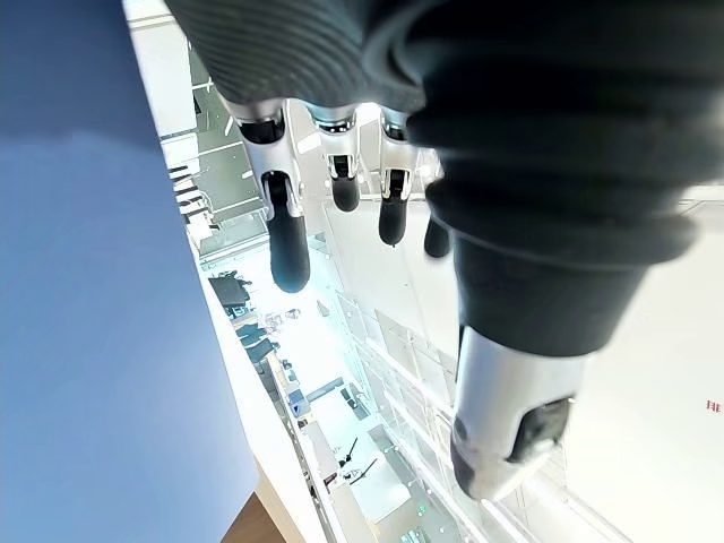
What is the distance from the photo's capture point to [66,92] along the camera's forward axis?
0.209 feet

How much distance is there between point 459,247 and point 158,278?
96 mm

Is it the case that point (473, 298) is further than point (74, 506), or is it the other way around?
point (74, 506)

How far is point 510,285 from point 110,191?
9.1 cm

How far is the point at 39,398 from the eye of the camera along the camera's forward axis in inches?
3.69

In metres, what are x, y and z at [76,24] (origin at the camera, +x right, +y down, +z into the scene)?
(-0.052, -0.047, 0.062)

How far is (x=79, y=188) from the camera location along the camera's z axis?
77 mm

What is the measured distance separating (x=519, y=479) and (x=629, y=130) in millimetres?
72

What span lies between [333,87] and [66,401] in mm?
111

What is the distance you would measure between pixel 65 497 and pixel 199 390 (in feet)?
0.170

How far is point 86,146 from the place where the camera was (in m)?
0.072

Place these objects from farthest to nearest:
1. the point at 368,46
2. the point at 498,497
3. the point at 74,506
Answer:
the point at 74,506
the point at 498,497
the point at 368,46

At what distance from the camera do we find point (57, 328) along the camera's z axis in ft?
0.312

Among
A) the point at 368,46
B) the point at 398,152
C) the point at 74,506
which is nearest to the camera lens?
the point at 368,46

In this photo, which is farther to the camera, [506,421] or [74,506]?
[74,506]

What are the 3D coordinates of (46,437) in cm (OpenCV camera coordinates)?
(-8.9, 4.1, 9.7)

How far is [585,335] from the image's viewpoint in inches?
2.38

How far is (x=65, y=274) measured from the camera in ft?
0.286

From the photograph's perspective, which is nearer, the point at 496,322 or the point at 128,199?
the point at 496,322

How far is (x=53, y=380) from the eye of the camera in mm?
97

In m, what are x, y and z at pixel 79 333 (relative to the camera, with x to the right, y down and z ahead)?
(-0.082, 0.012, 0.101)

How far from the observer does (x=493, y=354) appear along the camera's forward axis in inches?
2.72

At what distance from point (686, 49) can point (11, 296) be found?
125 millimetres
